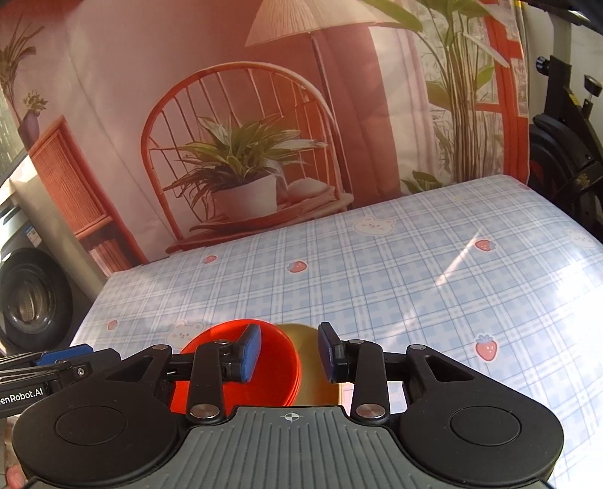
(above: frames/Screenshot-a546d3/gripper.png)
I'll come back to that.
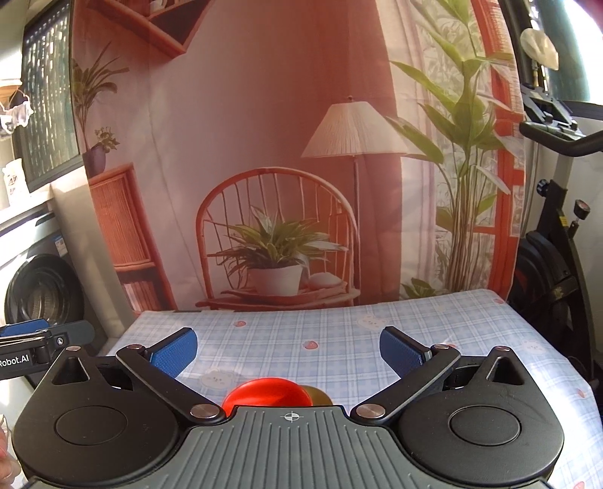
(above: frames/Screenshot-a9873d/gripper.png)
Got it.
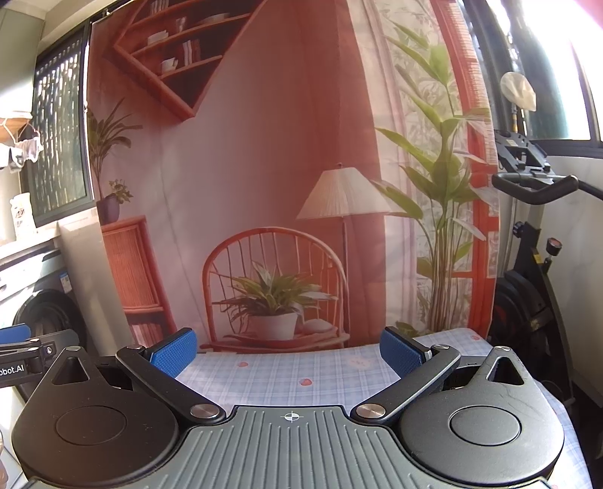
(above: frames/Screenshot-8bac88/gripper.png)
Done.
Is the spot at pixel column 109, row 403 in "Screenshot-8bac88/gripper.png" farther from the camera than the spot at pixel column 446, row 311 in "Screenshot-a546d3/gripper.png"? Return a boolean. false
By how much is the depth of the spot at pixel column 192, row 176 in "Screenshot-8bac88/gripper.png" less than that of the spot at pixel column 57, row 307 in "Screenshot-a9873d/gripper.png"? 410 mm
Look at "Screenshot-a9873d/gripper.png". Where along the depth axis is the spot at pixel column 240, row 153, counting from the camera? roughly 608 mm
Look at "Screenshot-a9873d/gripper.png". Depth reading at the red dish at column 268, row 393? roughly 362 mm
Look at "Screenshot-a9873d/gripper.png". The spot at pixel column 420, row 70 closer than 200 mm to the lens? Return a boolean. false
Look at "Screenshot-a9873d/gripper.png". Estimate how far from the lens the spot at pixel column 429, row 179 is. roughly 594 mm
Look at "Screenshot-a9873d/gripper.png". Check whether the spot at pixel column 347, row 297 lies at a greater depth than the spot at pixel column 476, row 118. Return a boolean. true
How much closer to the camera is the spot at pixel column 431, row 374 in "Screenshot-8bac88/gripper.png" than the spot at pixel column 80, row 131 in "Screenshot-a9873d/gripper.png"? 522 mm
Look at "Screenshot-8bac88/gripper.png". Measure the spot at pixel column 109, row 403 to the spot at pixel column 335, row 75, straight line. roughly 767 mm
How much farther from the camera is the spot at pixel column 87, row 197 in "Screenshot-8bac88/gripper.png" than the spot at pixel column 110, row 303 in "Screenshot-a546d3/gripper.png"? 726 mm
